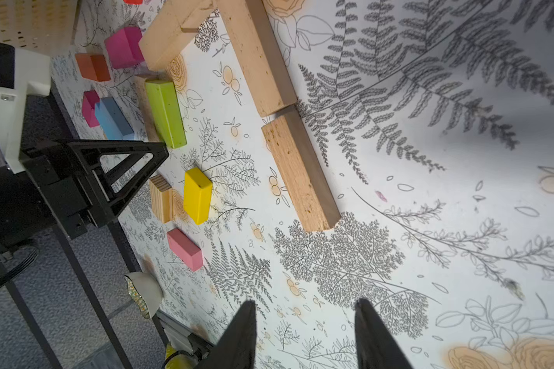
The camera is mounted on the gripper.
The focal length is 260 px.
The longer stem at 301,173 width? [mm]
~28 millimeters
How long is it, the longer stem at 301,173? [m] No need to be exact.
~0.08 meters
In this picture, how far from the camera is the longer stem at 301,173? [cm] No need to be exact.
~17 centimeters
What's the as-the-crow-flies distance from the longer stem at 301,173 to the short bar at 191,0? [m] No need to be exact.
~0.13 meters
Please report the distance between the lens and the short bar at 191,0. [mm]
~179 millimeters
